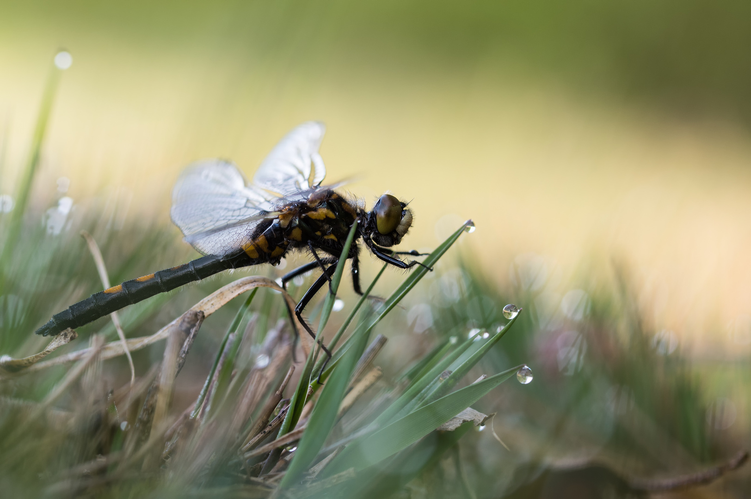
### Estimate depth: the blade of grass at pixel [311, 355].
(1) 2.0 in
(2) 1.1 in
(1) 2.0 in

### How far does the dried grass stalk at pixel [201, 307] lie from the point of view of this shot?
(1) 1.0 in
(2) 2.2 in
(2) 2.2 in

